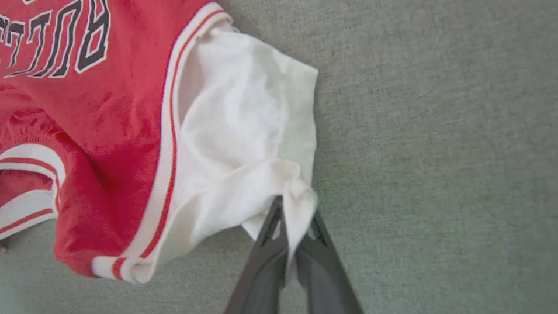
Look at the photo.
Please tell me the depth of the spot at x=546, y=166 as seen from the camera. Give it in meters. Answer in JSON. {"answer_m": 0.116}
Is the spot at x=238, y=119 less than 0.2 meters from the camera? Answer in JSON. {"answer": true}
Which one is more in the foreground, the spot at x=32, y=82 or the spot at x=449, y=231? Answer in JSON. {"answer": "spot at x=449, y=231"}
